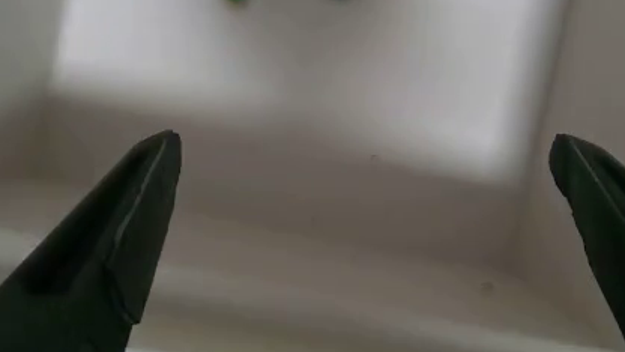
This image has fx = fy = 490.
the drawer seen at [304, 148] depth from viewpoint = 0.347m
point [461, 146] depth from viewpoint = 0.343m
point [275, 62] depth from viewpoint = 0.341m
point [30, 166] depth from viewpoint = 0.332m
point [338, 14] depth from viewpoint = 0.336m
